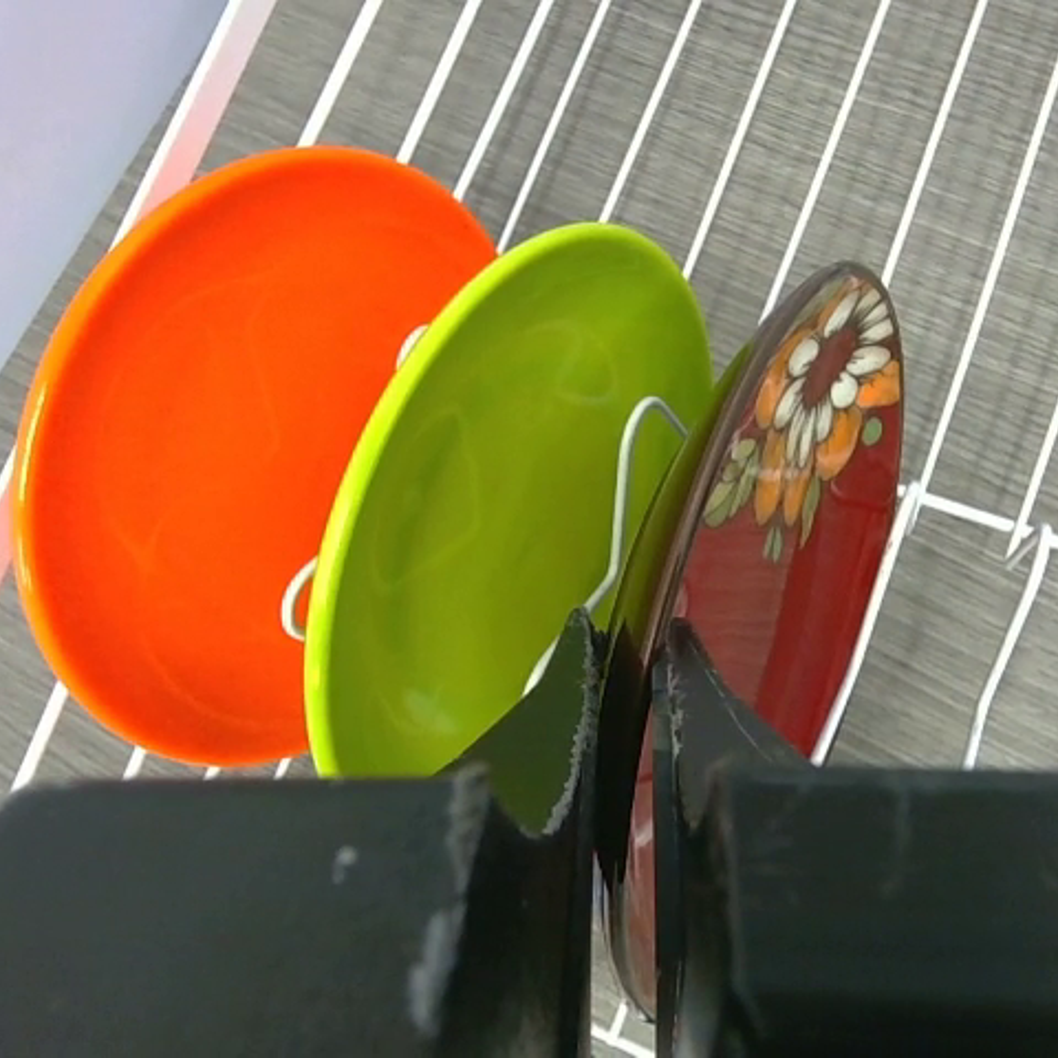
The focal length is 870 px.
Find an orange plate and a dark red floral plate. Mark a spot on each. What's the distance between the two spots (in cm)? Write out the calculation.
Orange plate: pixel (214, 373), depth ≈ 18.0 cm
Dark red floral plate: pixel (763, 538), depth ≈ 19.5 cm
Difference across the image ≈ 12.1 cm
Depth difference = 19.5 − 18.0 = 1.5 cm
Total distance = √(difference across the image² + depth difference²) = √(12.1² + 1.5²) = 12.2 cm
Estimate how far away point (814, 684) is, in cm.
22.8
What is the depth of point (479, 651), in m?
0.176
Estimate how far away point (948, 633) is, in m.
0.260
